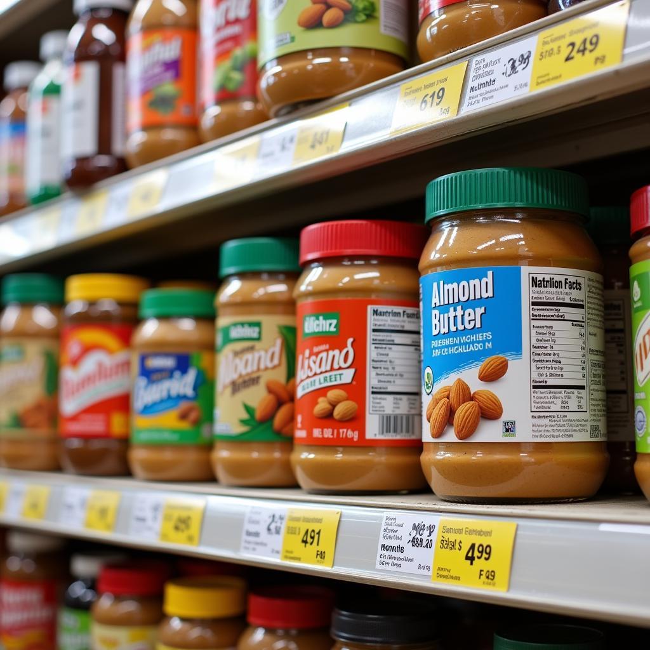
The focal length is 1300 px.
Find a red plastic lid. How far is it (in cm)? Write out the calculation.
Pixel: (361, 240)
Endpoints: (300, 241), (426, 238)
Apparent size = sqrt((426 - 300)^2 + (241 - 238)^2) = 126 px
True size ≈ 6.7 cm
Depth = focal length * true size / apparent size = 1300 * 6.7 / 126 = 69.1 cm
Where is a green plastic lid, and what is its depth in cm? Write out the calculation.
Pixel: (506, 190)
Endpoints: (427, 193), (586, 189)
Apparent size = sqrt((586 - 427)^2 + (193 - 189)^2) = 159 px
True size ≈ 7.6 cm
Depth = focal length * true size / apparent size = 1300 * 7.6 / 159 = 62.1 cm
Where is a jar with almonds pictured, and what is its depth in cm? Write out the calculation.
Pixel: (511, 339)
Endpoints: (506, 167), (518, 500)
Apparent size = sqrt((518 - 506)^2 + (500 - 167)^2) = 333 px
True size ≈ 15.6 cm
Depth = focal length * true size / apparent size = 1300 * 15.6 / 333 = 60.9 cm
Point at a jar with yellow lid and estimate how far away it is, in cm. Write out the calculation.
Pixel: (98, 371)
Endpoints: (89, 475), (103, 273)
Apparent size = sqrt((103 - 89)^2 + (475 - 273)^2) = 202 px
True size ≈ 13.7 cm
Depth = focal length * true size / apparent size = 1300 * 13.7 / 202 = 88.2 cm
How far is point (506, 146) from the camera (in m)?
0.689
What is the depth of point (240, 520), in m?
0.696
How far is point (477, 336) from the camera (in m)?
0.610
